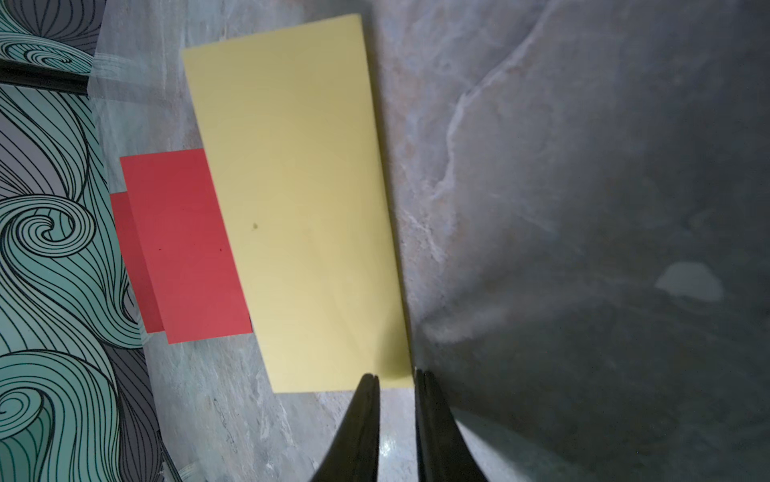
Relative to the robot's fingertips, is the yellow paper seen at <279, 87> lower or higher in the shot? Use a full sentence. In the shot, the yellow paper seen at <279, 87> appears higher than the robot's fingertips.
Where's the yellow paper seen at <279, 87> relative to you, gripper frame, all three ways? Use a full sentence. The fingertips will meet the yellow paper seen at <279, 87> after a gripper-frame move of 3.7 cm left, 8.9 cm up and 3.4 cm forward.
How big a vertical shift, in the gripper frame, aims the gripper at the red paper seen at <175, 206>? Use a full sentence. In the wrist view, the vertical jog that puts the tool tip in line with the red paper seen at <175, 206> is 2.6 cm up.
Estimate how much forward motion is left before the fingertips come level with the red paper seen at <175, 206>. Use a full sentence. Measured along the approach axis, the fingertips are short of the red paper seen at <175, 206> by 10.3 cm.
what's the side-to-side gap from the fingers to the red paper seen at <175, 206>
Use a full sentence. The off-center distance of the red paper seen at <175, 206> from the gripper centerline is 14.4 cm left.
